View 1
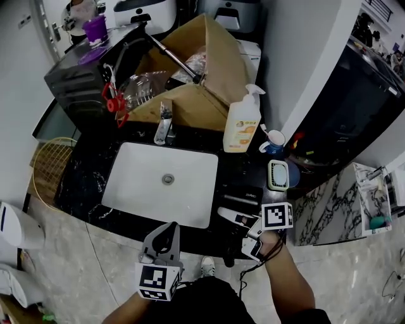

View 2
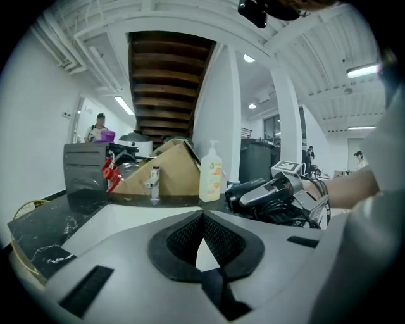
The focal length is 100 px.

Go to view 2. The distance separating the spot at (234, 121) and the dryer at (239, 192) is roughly 807 mm.
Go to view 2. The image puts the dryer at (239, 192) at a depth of 218 mm.
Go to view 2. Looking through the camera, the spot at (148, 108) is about 1746 mm away.
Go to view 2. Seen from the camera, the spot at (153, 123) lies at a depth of 2034 mm.
